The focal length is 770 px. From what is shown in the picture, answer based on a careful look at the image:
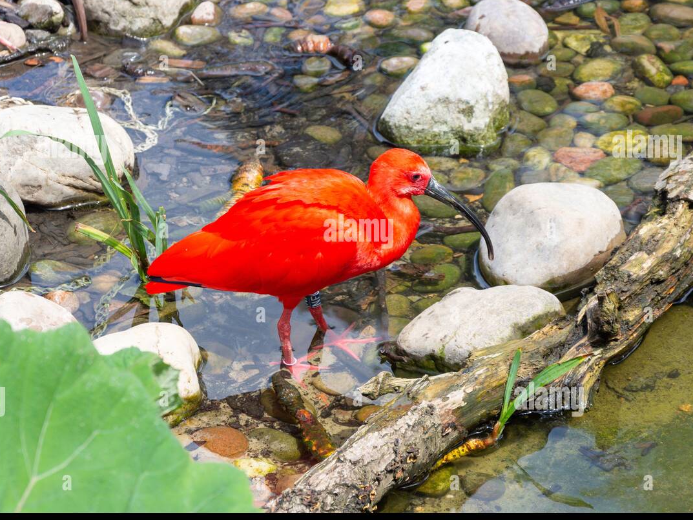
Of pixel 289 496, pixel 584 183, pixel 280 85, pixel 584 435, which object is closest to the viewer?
pixel 289 496

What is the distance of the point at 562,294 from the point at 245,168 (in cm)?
219

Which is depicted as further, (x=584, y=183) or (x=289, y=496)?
(x=584, y=183)

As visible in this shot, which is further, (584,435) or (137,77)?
(137,77)

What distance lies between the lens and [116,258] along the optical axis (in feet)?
15.3

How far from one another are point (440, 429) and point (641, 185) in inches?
101

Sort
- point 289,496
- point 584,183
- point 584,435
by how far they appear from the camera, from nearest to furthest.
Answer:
point 289,496, point 584,435, point 584,183

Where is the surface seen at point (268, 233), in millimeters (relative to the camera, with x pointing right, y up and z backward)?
(-376, 127, -3729)

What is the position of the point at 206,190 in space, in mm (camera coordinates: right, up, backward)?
(-920, 454, -5098)

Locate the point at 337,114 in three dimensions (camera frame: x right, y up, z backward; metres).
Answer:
(-0.07, 1.07, -5.71)

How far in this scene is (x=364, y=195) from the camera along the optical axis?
391cm

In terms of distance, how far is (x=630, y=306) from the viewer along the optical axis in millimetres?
3637

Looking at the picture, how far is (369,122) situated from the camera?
5.63 m

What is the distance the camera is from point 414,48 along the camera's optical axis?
6.29 meters

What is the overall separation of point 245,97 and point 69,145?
6.68ft

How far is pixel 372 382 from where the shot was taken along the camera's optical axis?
12.0 ft

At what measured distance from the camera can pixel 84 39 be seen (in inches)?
250

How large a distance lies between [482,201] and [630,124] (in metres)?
1.37

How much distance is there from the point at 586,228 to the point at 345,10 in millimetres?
3512

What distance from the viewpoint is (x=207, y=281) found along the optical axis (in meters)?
3.86

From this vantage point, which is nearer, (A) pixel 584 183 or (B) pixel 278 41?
(A) pixel 584 183

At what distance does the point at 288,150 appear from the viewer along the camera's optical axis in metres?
5.39

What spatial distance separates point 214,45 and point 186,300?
2.80 metres
